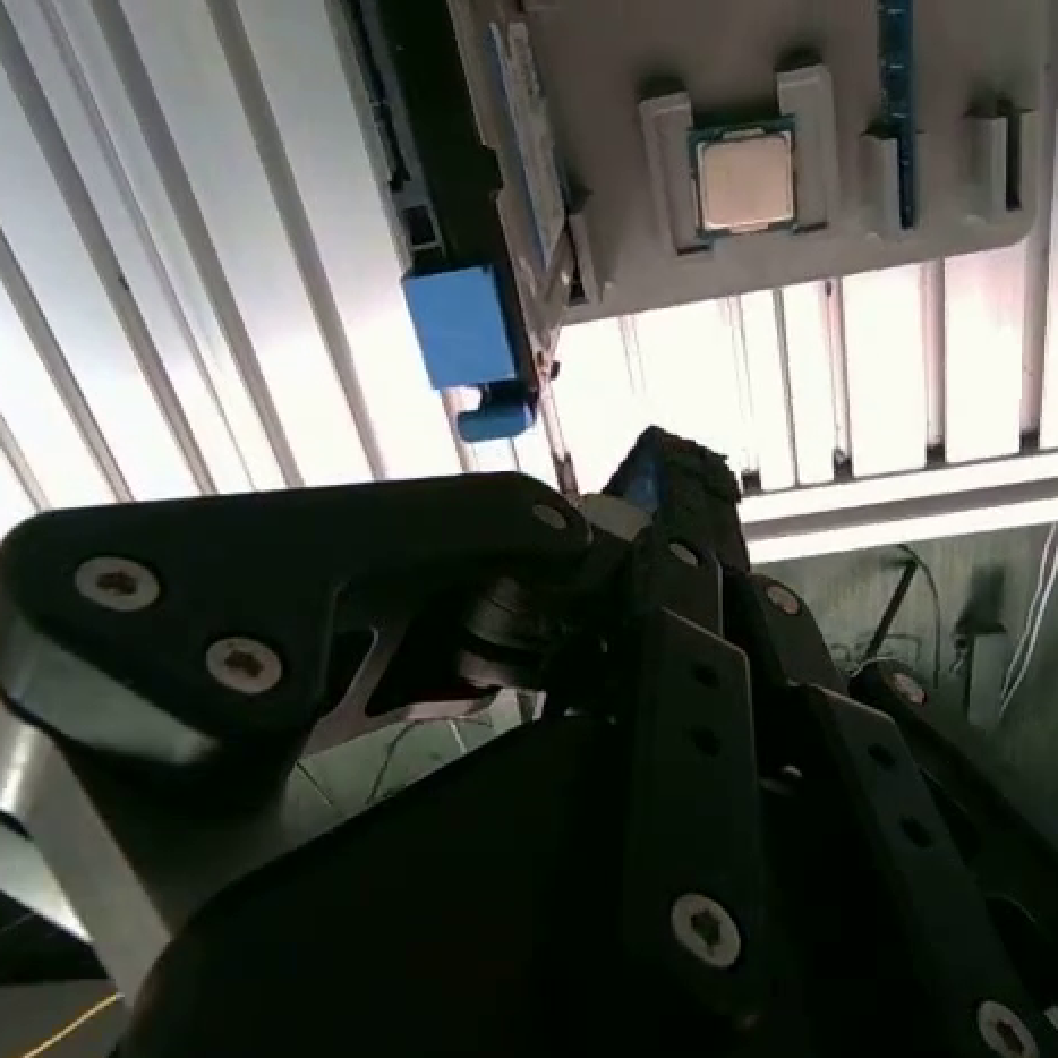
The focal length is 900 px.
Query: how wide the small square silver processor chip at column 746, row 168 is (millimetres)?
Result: 32 mm
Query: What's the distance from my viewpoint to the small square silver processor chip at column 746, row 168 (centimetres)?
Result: 31.2 cm
